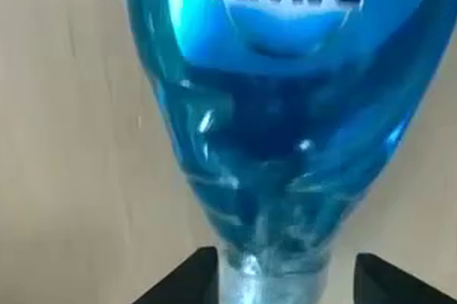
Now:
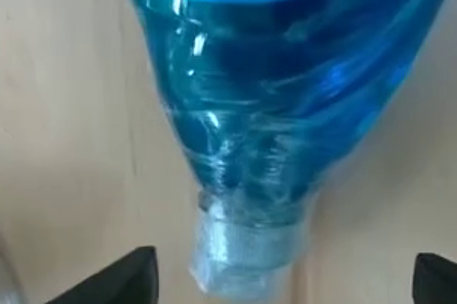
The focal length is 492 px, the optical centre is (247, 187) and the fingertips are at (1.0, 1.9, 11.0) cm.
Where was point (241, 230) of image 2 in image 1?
[274, 282]
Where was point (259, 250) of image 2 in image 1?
[292, 297]
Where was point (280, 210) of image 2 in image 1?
[312, 259]
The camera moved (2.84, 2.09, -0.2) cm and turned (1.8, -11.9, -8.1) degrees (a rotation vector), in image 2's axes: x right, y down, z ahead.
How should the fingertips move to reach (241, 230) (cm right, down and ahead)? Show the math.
Same point in image 1: (274, 282)
Lens distortion: small
Corrected for the turn = (274, 282) rotated by (-1.8, 11.9, 8.1) degrees = (364, 312)
Disparity in x = 364 − 241 = 123 px
Pixels from centre = 364 − 247 = 117 px
Depth = (focal length × move right − pixels from centre × move ahead) ÷ disparity = (492 × 2.84 − 117 × (-0.2)) ÷ 123 = (1397.28 − (-23.4)) ÷ 123 = 1420.68 ÷ 123 = 11.6 cm
Right of the camera = (x − centre x) × depth ÷ focal length = (241 − 247) × 11.6 ÷ 492 = -0.1 cm
Down from the camera = (y − centre y) × depth ÷ focal length = (230 − 187) × 11.6 ÷ 492 = 1.0 cm
From the fingertips = (right, down, depth) − fingertips = (-0.1, 1.0, 11.6) − (1.0, 1.9, 11.0) = (-1.1, -0.9, 0.6) cm
If I closed now, would that point be between the fingertips? maybe
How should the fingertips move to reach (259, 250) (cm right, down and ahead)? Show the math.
Same point in image 1: (292, 297)
Lens distortion: small
Corrected for the turn = (292, 297) rotated by (-1.8, 11.9, 8.1) degrees = (381, 331)
Disparity in x = 381 − 259 = 122 px
Pixels from centre = 381 − 247 = 134 px
Depth = (focal length × move right − pixels from centre × move ahead) ÷ disparity = (492 × 2.84 − 134 × (-0.2)) ÷ 122 = (1397.28 − (-26.8)) ÷ 122 = 1424.08 ÷ 122 = 11.7 cm
Right of the camera = (x − centre x) × depth ÷ focal length = (259 − 247) × 11.7 ÷ 492 = 0.3 cm
Down from the camera = (y − centre y) × depth ÷ focal length = (250 − 187) × 11.7 ÷ 492 = 1.5 cm
From the fingertips = (right, down, depth) − fingertips = (0.3, 1.5, 11.7) − (1.0, 1.9, 11.0) = (-0.7, -0.4, 0.7) cm
If I closed now, would that point be between the fingertips? maybe
